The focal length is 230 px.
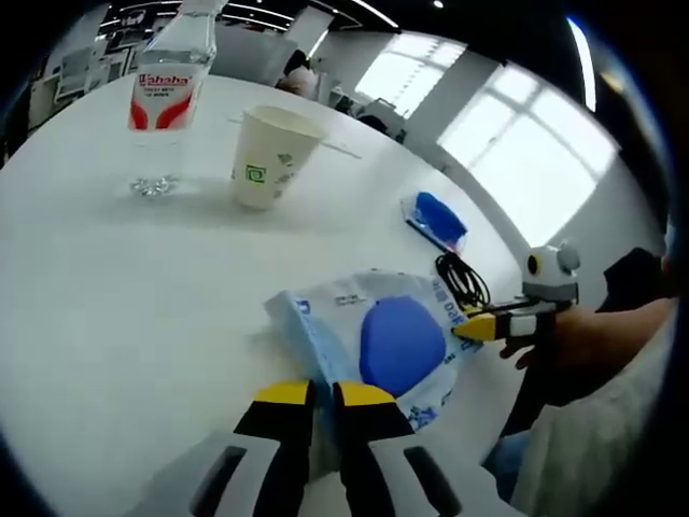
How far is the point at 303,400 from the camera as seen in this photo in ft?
0.278

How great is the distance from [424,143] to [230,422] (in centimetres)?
318.5

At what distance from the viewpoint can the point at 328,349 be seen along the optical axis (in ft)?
0.409

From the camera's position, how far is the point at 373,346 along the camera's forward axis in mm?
138

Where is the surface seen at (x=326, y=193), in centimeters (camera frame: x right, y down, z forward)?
(-1.2, -8.8, 26.0)

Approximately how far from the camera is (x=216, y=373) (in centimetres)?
10.4

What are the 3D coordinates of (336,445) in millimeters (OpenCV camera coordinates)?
(0, 104, 106)

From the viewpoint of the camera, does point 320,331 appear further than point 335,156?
No

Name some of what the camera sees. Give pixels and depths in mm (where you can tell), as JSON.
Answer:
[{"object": "paper cup", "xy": [264, 156], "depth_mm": 154}, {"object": "water bottle", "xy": [162, 97]}, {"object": "white table", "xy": [129, 291]}]

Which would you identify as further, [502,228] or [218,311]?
[502,228]

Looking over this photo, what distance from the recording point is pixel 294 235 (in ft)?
0.636

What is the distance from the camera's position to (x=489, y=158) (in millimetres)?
1884

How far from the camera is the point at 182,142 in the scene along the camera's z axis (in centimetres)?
19.7

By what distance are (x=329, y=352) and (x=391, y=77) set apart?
161.73 inches

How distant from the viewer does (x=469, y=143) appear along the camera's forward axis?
2.053 meters

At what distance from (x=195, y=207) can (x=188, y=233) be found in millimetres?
29

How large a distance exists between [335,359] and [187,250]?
0.123m

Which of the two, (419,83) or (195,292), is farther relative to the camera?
(419,83)
